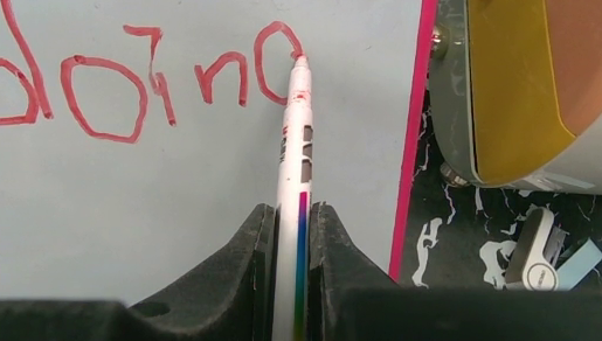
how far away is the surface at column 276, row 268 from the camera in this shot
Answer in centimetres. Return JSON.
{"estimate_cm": 12.4}
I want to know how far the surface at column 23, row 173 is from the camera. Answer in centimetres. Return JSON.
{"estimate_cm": 20.5}
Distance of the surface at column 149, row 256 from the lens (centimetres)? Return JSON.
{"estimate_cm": 24.1}
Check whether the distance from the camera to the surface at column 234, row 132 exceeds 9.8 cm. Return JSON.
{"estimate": true}
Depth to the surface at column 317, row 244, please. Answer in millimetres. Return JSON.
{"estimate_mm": 113}
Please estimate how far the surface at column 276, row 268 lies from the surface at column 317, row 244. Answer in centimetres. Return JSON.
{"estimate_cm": 1.6}
